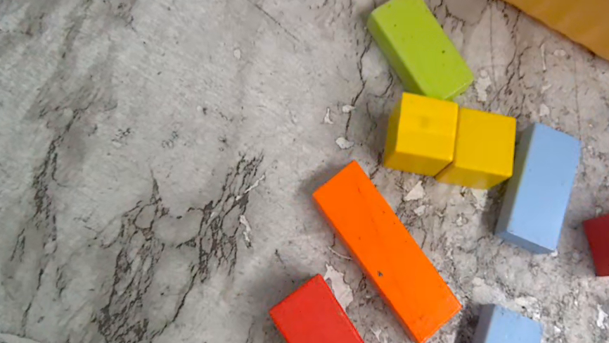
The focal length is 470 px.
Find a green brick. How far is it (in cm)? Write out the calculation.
Location: (426, 60)
Opposite edges: (393, 68), (444, 33)
Apparent size = √((444 − 393)² + (68 − 33)²) = 62 px
True size ≈ 3.2 cm
Depth = focal length × true size ÷ apparent size = 470 × 3.2 ÷ 62 = 24.3 cm
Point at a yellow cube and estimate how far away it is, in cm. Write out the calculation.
Location: (422, 127)
Opposite edges: (388, 128), (455, 141)
Apparent size = √((455 − 388)² + (141 − 128)²) = 68 px
True size ≈ 3.3 cm
Depth = focal length × true size ÷ apparent size = 470 × 3.3 ÷ 68 = 22.8 cm
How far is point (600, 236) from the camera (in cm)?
24.5
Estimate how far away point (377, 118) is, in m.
0.26
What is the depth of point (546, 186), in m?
0.24
